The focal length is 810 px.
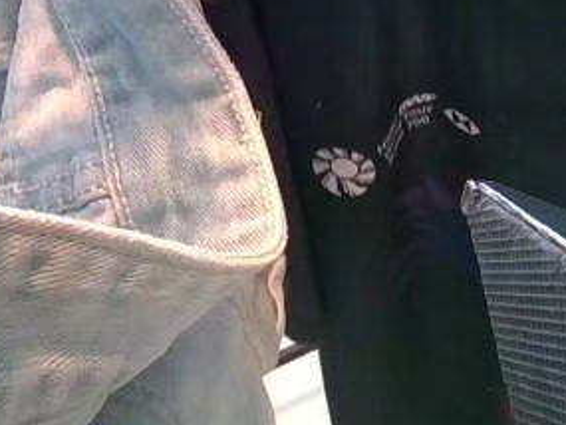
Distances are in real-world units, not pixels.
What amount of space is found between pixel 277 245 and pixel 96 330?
0.188ft

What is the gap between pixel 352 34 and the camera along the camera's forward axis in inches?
13.66

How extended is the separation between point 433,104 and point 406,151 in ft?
0.118

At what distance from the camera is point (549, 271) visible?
0.323ft

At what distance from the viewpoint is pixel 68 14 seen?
0.681 feet

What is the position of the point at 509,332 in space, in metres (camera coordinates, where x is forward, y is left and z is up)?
(0.110, -0.028, -0.015)

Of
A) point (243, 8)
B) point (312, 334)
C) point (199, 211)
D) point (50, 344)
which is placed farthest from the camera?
point (312, 334)

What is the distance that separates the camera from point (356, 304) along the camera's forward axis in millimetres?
505

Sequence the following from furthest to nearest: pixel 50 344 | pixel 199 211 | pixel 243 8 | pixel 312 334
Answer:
pixel 312 334 > pixel 243 8 > pixel 199 211 > pixel 50 344

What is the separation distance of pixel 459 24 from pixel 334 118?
0.079 metres

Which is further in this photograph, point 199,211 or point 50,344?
point 199,211

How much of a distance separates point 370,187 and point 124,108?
0.782ft

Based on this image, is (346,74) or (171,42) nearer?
(171,42)

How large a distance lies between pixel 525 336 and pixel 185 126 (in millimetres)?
122

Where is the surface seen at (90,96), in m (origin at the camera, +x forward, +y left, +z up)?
(0.211, 0.052, 0.031)

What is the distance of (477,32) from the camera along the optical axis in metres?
0.339

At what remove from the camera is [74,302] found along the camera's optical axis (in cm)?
14.0

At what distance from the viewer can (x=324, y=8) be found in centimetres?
33.8

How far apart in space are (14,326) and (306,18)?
9.55 inches

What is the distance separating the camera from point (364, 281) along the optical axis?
1.603ft

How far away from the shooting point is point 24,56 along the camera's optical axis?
214 millimetres

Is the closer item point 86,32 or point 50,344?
point 50,344

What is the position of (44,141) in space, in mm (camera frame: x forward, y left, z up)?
(214, 65, 19)
